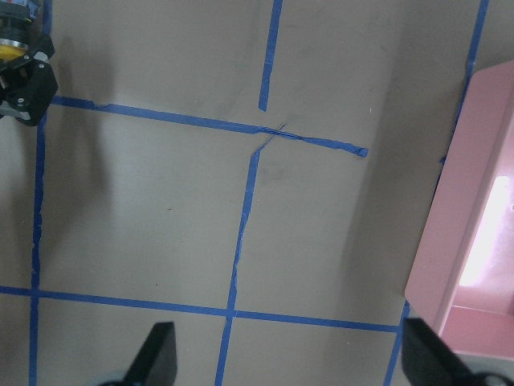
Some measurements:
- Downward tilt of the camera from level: 77°
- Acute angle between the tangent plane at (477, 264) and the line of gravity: 89°
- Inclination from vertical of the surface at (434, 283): 4°
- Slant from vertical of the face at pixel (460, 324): 11°
